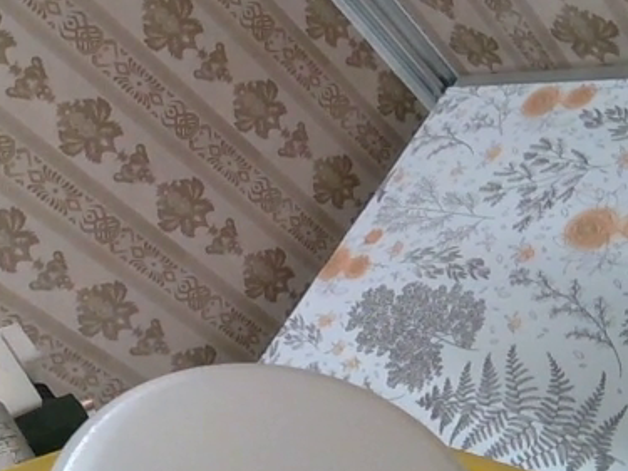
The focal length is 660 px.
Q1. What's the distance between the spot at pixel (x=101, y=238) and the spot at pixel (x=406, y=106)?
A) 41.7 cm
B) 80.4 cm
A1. A) 41.7 cm

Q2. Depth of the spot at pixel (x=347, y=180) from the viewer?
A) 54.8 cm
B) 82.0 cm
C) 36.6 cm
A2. B) 82.0 cm

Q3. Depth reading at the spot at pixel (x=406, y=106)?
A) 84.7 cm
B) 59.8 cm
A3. A) 84.7 cm

